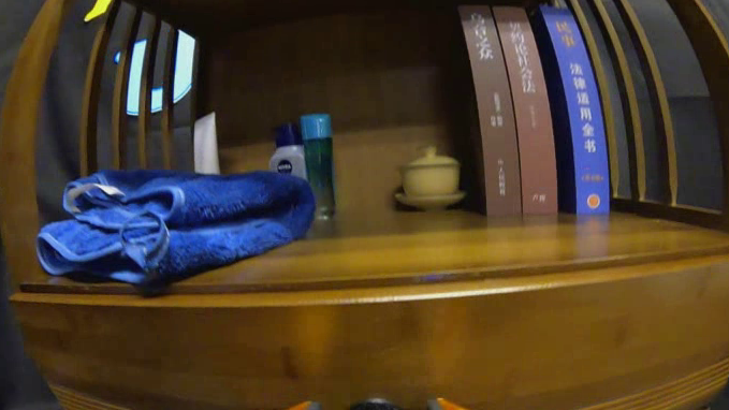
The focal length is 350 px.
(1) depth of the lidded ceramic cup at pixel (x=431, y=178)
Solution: Along the camera's viewing axis, the lidded ceramic cup at pixel (x=431, y=178) is 392 millimetres out.
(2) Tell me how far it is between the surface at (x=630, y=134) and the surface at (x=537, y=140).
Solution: The 3D distance between the surface at (x=630, y=134) and the surface at (x=537, y=140) comes to 107 millimetres.
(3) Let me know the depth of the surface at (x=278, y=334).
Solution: From the viewpoint of this photo, the surface at (x=278, y=334) is 129 millimetres away.
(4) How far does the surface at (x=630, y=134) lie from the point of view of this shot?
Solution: The distance from the camera to the surface at (x=630, y=134) is 278 millimetres.
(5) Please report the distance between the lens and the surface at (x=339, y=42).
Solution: From where the picture was taken, the surface at (x=339, y=42) is about 488 millimetres away.
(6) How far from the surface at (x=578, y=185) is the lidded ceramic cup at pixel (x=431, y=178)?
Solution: The direct distance between the lidded ceramic cup at pixel (x=431, y=178) and the surface at (x=578, y=185) works out to 162 millimetres.
